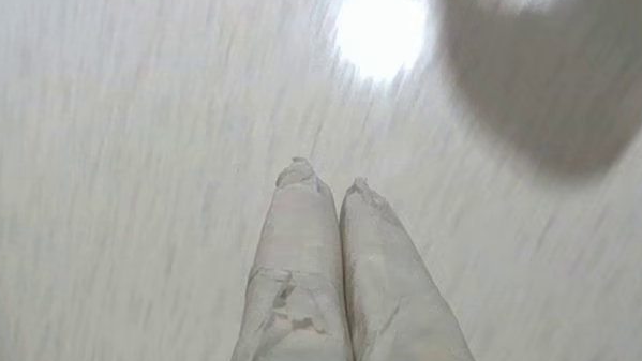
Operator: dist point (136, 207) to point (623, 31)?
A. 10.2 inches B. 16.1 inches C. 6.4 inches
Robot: C
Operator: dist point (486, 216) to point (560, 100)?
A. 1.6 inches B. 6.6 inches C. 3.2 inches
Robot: A
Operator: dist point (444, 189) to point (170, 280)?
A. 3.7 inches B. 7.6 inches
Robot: A
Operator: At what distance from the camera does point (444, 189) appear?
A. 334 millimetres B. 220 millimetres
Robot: B
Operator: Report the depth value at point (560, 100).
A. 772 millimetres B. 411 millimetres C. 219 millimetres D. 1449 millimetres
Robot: C
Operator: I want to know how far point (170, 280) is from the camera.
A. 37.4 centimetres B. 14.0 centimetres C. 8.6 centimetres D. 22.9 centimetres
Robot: D
